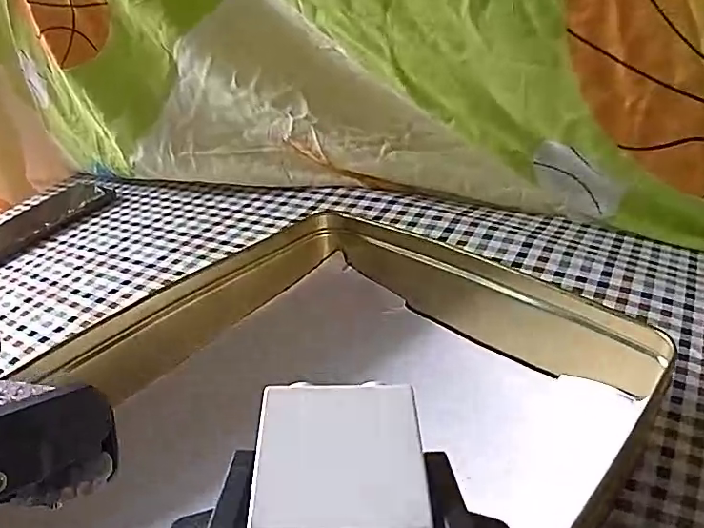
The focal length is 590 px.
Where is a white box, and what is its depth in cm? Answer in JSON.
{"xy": [341, 523], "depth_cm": 9.2}
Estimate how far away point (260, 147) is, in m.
0.46
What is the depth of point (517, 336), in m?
0.26
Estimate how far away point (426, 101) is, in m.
0.38
